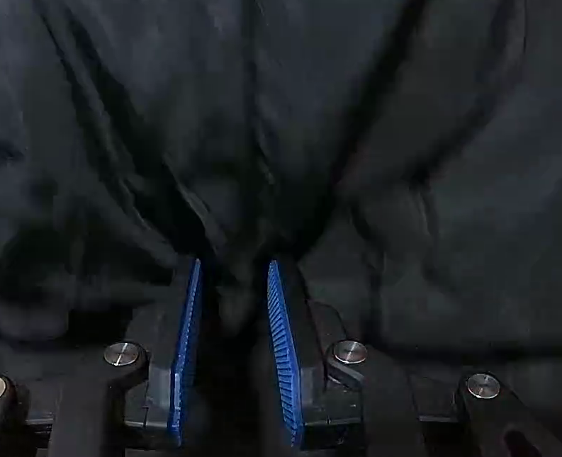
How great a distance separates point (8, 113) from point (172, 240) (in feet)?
0.246

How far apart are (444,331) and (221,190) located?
0.077 m

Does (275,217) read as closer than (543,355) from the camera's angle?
No

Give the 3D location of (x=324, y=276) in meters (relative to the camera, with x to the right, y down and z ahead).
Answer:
(0.013, 0.015, 0.130)

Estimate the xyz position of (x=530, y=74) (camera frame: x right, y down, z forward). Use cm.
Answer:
(8.6, -4.8, 12.2)

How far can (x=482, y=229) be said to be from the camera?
0.390ft

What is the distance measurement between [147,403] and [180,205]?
7.3 centimetres

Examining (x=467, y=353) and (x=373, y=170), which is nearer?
(x=467, y=353)

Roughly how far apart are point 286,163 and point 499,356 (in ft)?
0.279

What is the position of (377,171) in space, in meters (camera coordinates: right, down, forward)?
(0.030, -0.017, 0.133)

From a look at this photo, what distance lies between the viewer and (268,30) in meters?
0.131

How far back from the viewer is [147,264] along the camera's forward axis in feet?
0.427

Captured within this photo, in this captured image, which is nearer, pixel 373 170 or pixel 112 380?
pixel 112 380

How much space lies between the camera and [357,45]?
12.7 cm

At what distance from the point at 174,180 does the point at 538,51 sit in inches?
5.15

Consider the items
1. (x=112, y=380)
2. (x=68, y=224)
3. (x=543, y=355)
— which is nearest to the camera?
(x=112, y=380)

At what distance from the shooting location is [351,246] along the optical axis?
0.132 m

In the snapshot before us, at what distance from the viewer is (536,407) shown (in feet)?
0.323

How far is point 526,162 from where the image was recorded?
0.386ft

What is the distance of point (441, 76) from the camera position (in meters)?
0.129

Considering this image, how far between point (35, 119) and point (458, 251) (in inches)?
5.55

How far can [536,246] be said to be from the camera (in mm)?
111

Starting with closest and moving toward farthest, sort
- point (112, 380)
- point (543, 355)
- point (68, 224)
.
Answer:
point (112, 380) < point (543, 355) < point (68, 224)
